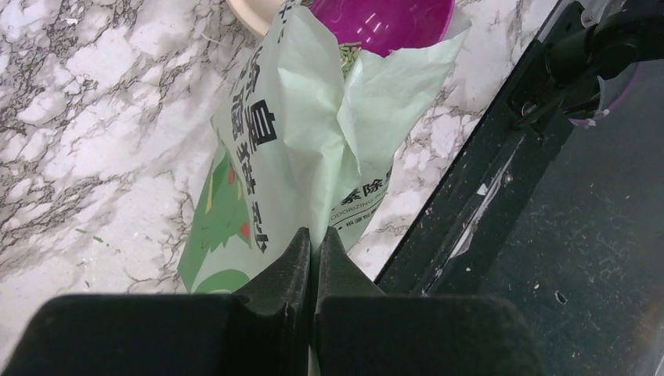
The point at (136, 176) lies at roughly thirty-two centimetres from the camera.
The actual distance between the point at (136, 176) and the point at (330, 91) is close to twenty-seven centimetres.
The segment joining the point at (223, 63) and the point at (160, 201) has a length of fifteen centimetres.
The camera depth at the point at (137, 288) is thirty-two centimetres.
The camera depth at the point at (503, 178) is forty-five centimetres.
The point at (330, 91) sits fourteen centimetres from the camera.
The 3D distance between the point at (503, 178) and the point at (137, 288) comes to forty-five centimetres.
The range from the camera to the point at (160, 201) is thirty-three centimetres.
